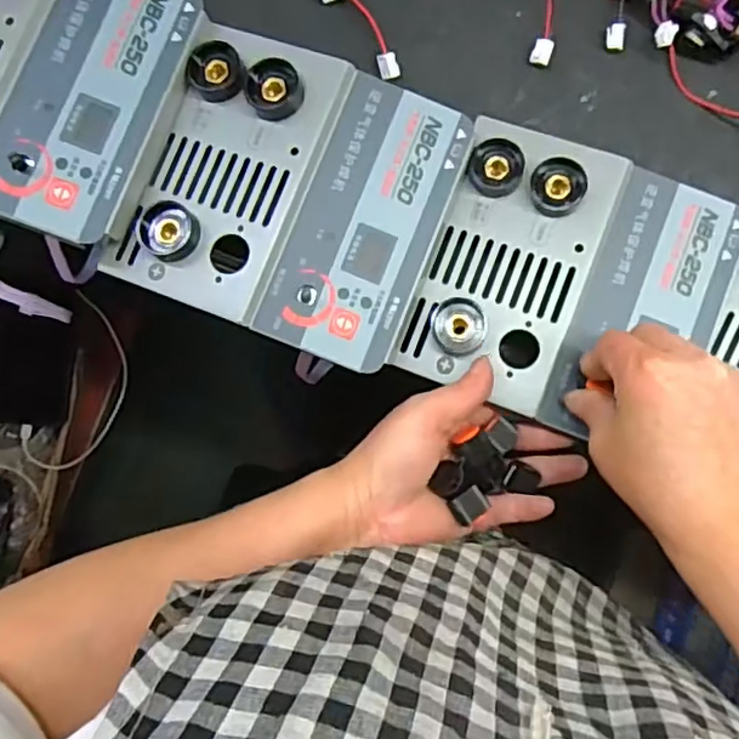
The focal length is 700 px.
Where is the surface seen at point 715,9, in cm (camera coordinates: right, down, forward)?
(20.8, -21.6, 40.8)

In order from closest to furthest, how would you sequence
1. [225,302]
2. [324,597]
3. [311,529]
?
[324,597] < [311,529] < [225,302]

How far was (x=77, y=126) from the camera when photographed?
368 mm

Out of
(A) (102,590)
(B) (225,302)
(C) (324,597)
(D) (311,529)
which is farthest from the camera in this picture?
(B) (225,302)

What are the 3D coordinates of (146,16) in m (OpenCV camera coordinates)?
(-0.122, -0.194, 0.379)

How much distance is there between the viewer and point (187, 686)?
0.20 metres

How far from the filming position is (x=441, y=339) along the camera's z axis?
0.39m

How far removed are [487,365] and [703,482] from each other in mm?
123

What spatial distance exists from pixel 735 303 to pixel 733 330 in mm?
16

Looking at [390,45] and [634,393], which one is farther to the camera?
[390,45]

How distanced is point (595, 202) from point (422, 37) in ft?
0.49

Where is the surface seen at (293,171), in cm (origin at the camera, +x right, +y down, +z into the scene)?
(-4.1, -10.7, 37.5)

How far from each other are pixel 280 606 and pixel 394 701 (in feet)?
0.16

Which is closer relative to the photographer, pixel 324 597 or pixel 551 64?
pixel 324 597

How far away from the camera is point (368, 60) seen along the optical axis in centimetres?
40.9

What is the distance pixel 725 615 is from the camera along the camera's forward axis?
278 millimetres

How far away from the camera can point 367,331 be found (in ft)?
1.24

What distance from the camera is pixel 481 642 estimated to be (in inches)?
9.51

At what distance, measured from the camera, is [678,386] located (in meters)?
0.30

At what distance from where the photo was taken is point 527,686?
23.4 cm

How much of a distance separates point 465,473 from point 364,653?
176mm

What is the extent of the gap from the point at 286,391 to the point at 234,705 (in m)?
0.90

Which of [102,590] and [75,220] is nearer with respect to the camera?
[102,590]
